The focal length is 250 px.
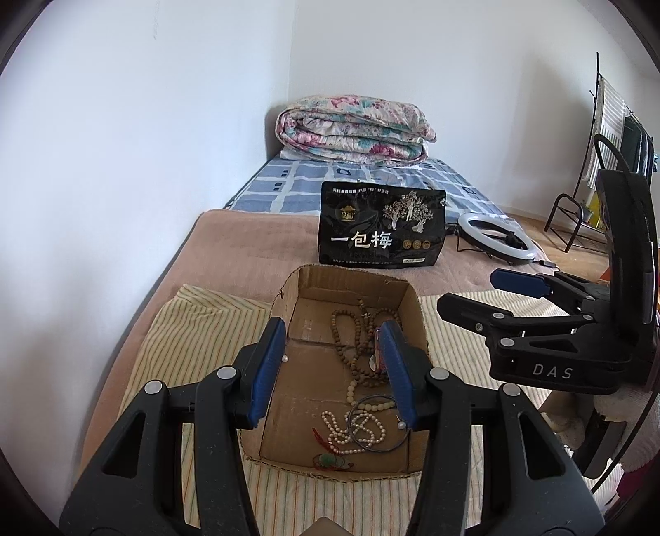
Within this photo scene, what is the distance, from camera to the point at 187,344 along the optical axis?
0.947 feet

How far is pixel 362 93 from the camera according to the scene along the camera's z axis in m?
1.322

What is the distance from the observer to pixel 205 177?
21.83 inches

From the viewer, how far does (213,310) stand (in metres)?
0.344

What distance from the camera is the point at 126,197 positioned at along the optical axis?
11.34 inches

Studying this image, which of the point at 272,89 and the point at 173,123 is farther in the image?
the point at 272,89

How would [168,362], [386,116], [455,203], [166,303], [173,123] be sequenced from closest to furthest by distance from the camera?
[168,362] < [166,303] < [173,123] < [455,203] < [386,116]

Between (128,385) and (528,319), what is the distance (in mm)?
406

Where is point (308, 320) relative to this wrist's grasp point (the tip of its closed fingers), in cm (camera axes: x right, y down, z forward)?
(-3.1, 4.9, 21.4)

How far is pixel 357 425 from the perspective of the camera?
22.5 cm

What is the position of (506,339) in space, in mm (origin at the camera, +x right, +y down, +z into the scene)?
(78, 36, 90)

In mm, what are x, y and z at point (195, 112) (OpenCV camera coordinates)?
(-299, -325, 433)

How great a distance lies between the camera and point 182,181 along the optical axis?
453mm

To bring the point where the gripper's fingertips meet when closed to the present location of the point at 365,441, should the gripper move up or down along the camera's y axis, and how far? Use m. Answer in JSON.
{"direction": "down", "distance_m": 0.153}

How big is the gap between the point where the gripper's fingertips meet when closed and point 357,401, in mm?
168

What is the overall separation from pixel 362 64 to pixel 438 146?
0.746 meters

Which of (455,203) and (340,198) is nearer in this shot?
(340,198)

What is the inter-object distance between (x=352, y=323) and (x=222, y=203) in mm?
543

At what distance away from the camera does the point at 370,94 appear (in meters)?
1.322

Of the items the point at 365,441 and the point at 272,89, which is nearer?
the point at 365,441

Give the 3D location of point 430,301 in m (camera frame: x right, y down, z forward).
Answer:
(0.165, 0.070, 0.398)

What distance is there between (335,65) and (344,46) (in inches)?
5.65

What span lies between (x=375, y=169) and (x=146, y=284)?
3.309ft

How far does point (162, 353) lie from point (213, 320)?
0.092m

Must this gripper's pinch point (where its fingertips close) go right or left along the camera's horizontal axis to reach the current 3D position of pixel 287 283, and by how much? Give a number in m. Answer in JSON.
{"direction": "left", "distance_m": 0.056}

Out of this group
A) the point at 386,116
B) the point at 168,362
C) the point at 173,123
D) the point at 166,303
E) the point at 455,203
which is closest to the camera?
the point at 168,362

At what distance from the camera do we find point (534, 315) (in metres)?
0.366
